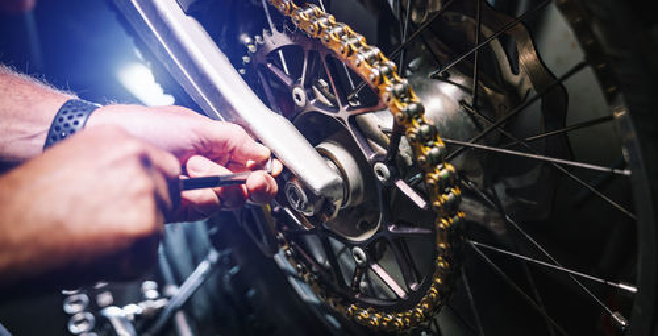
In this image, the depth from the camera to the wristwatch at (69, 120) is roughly twenty inches.
